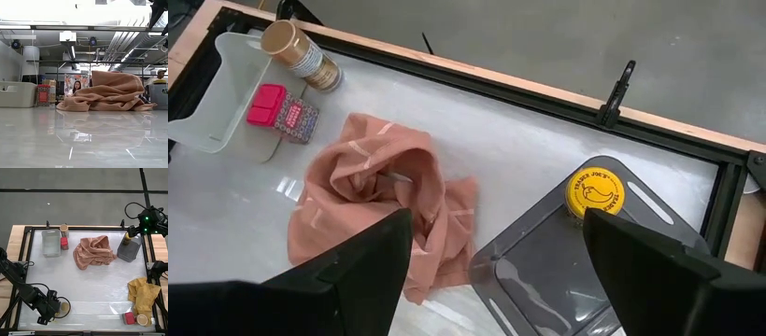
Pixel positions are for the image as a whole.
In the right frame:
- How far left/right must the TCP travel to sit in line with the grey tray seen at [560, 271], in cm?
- right 9.4 cm
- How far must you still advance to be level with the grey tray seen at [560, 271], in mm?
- approximately 203 mm
